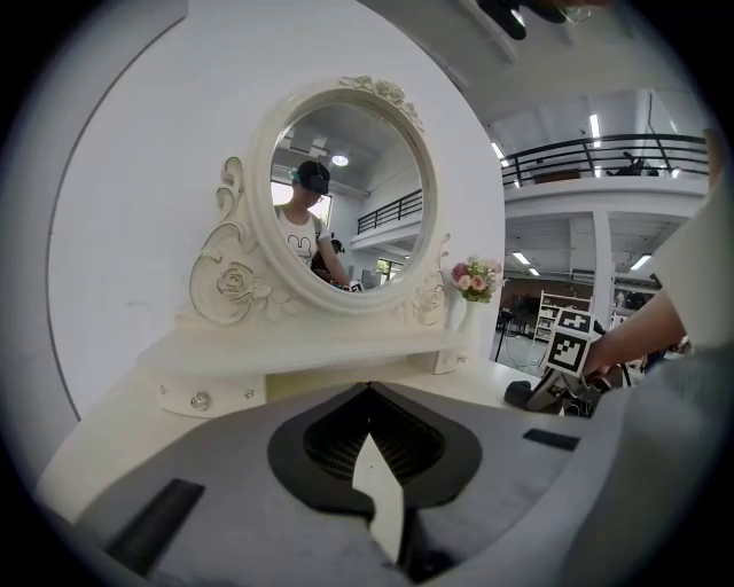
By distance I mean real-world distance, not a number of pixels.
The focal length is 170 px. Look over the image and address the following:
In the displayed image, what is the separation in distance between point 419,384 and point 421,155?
68.3 cm

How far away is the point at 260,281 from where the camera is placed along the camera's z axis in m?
0.29

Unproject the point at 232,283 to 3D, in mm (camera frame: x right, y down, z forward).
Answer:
(-229, -16, 247)

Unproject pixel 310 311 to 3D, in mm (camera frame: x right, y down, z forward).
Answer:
(-121, 38, 348)

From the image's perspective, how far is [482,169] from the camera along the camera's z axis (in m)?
0.71

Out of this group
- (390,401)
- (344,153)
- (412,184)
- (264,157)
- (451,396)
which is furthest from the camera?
(412,184)

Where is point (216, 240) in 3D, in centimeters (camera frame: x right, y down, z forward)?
(-26.8, -9.3, 23.9)

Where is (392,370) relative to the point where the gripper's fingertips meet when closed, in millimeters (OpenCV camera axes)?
(54, 147, 310)

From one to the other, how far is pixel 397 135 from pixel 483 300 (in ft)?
2.06

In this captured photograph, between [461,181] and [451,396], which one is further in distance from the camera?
[461,181]

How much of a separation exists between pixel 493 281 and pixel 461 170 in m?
0.48

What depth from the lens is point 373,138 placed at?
0.41 meters

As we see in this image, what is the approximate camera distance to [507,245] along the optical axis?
359.1 cm

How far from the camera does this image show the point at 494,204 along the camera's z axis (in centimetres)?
80.9

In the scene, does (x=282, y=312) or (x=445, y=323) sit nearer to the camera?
(x=282, y=312)

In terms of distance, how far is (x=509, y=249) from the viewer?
3592 mm

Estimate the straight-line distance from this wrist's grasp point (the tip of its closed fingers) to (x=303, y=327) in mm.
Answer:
275

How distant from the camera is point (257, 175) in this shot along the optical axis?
0.809 ft

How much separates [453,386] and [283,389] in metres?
0.37

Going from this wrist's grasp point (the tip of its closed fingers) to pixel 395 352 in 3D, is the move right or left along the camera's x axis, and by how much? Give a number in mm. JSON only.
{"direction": "right", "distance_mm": 43}

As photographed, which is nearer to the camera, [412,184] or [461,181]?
[412,184]

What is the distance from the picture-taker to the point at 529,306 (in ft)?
12.59

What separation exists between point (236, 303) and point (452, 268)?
2.018ft

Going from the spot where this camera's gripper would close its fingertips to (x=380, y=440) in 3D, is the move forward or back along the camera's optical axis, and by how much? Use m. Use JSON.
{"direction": "back", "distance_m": 0.022}

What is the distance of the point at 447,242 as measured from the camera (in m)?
0.54

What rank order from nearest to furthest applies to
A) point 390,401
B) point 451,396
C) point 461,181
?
1. point 390,401
2. point 451,396
3. point 461,181

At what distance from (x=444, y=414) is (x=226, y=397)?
26.5cm
